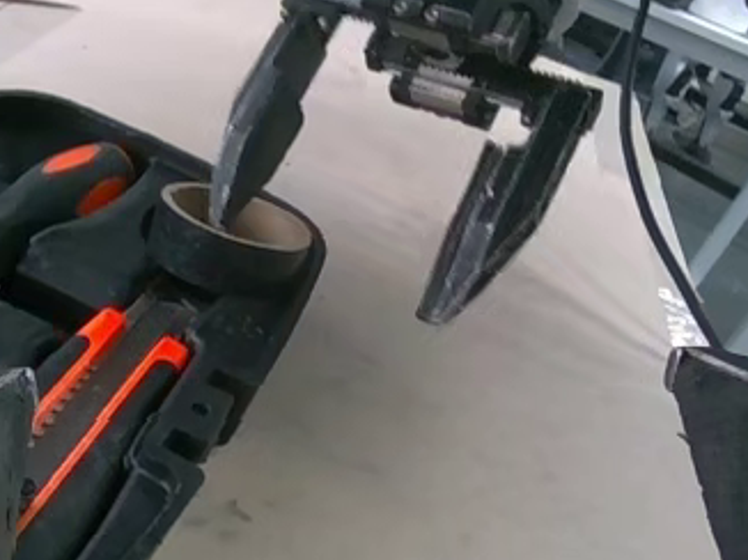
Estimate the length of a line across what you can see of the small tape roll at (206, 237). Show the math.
Physical size ~ 4.8 cm
Edge pixels: (151, 224), (303, 262)
Apparent size = sqrt((303 - 151)**2 + (262 - 224)**2) = 157 px
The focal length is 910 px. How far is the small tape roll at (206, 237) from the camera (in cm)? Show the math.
Depth = focal length * physical size / apparent size = 910 * 4.8 / 157 = 27.8 cm
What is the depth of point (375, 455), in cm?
27.6
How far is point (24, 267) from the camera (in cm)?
26.4
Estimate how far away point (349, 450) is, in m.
0.273
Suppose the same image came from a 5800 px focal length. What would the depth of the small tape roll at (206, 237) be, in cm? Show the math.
Depth = focal length * physical size / apparent size = 5800 * 4.8 / 157 = 177.3 cm
